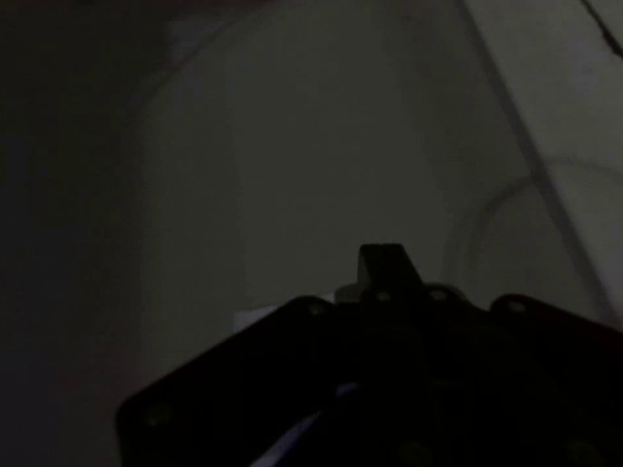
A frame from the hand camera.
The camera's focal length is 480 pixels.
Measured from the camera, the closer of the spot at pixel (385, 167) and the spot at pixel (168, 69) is the spot at pixel (385, 167).
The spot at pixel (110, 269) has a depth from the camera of 0.24 meters.
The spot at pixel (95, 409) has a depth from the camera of 0.21 meters.
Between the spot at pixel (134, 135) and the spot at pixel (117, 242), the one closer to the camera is the spot at pixel (117, 242).
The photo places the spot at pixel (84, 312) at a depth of 0.23 meters.
